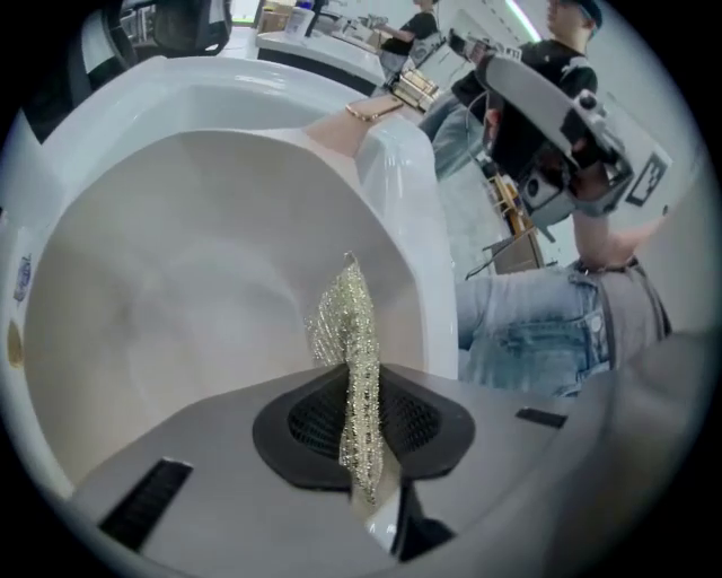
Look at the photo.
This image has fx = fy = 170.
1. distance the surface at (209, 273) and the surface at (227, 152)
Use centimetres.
10.9
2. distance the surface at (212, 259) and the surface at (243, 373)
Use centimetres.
11.4
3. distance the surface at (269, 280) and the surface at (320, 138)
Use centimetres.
13.8
